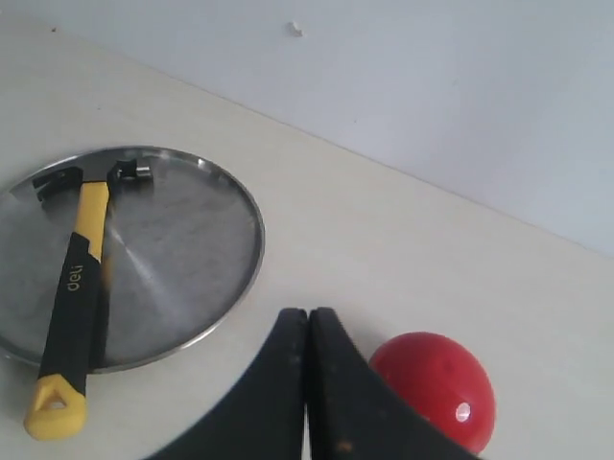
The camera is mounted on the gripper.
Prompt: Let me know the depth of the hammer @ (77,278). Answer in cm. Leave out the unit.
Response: 37.5

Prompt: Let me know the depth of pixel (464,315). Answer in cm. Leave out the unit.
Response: 45.2

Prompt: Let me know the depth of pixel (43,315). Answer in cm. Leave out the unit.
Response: 39.4

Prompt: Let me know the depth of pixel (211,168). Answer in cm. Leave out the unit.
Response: 53.0

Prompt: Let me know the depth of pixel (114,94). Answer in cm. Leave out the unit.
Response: 64.2

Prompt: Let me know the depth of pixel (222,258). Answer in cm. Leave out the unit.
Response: 45.6

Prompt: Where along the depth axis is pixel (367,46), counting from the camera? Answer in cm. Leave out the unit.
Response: 51.3

